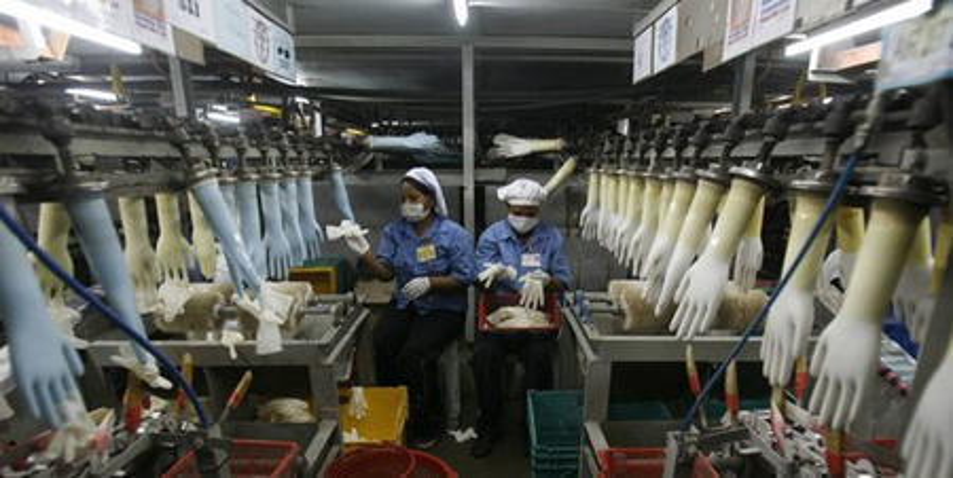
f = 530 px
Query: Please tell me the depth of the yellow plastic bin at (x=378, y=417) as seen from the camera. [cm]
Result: 257 centimeters
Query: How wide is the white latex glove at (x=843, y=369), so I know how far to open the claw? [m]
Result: 0.11 meters
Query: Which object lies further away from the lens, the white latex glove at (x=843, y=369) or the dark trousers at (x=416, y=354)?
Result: the dark trousers
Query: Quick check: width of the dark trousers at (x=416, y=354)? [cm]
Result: 37 centimeters
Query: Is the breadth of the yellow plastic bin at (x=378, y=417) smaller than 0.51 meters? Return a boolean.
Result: true
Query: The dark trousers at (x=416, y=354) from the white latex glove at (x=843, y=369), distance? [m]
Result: 2.19 meters
